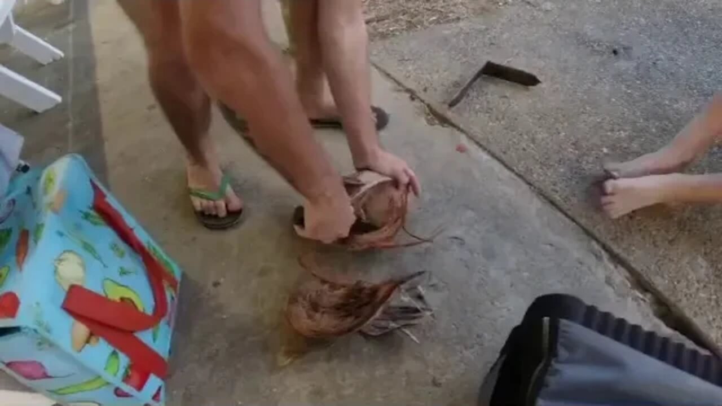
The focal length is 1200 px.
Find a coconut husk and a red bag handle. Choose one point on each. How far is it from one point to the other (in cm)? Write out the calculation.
Coconut husk: at (374, 212), depth: about 194.8 cm
Red bag handle: at (122, 312), depth: about 173.1 cm
Difference in the image plane: about 39.4 cm
Depth difference = 194.8 - 173.1 = 21.7 cm
Straight-line distance = sqrt(difference in the image plane^2 + depth difference^2) = sqrt(39.4^2 + 21.7^2) = 45.0 cm
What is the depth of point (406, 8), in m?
2.45
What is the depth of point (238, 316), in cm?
193.1
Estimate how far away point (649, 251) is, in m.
1.96
